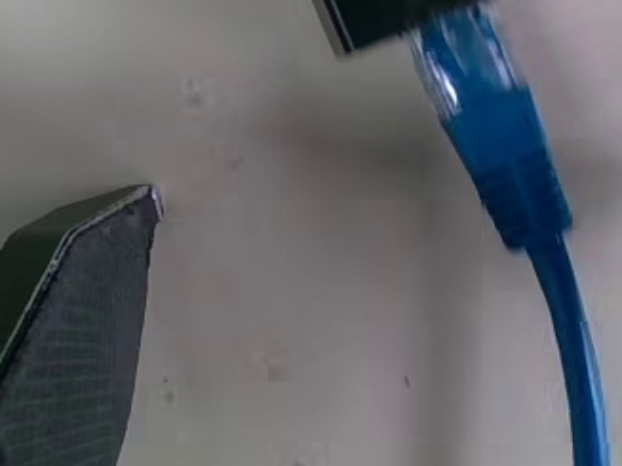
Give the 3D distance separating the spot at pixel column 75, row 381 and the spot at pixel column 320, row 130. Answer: About 46 mm.
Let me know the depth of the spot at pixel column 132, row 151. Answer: About 100 mm.
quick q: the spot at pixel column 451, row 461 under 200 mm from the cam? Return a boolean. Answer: True
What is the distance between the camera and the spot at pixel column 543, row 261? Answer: About 99 mm.
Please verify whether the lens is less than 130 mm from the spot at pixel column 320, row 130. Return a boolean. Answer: True
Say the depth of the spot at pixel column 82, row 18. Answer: About 95 mm.
